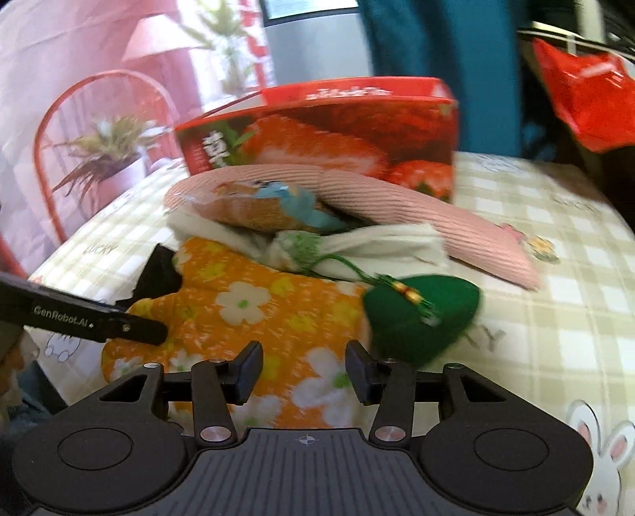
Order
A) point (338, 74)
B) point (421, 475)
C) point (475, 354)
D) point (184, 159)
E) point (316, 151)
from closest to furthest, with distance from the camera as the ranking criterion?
1. point (421, 475)
2. point (475, 354)
3. point (316, 151)
4. point (184, 159)
5. point (338, 74)

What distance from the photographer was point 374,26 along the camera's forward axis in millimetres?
358

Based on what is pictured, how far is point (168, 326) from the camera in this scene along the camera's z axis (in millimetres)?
204

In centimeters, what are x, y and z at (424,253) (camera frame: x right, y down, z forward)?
(8.3, -1.7, 19.3)

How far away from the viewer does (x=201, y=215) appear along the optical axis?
24.3 centimetres

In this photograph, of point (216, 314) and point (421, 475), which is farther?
point (216, 314)

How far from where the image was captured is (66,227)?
1.555 ft

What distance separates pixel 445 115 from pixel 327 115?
0.329ft

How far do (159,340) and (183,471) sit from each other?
175 millimetres

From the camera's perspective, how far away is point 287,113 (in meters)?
0.24

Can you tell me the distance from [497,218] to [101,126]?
0.74 m

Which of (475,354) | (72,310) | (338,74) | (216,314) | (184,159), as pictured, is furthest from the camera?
(338,74)

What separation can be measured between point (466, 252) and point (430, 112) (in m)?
0.11

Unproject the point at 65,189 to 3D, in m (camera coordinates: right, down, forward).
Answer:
(-0.497, -0.184, 0.448)

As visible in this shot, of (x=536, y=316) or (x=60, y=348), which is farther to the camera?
(x=60, y=348)

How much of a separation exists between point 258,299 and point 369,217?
0.11 meters

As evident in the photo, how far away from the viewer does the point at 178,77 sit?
610 mm

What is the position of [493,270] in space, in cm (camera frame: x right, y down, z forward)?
(14.4, -0.6, 19.3)

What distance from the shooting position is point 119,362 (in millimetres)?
190

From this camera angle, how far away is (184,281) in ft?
0.70

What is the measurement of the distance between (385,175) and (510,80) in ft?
1.12

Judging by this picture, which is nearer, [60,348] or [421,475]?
[421,475]

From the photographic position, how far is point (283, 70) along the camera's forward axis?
1.66 metres
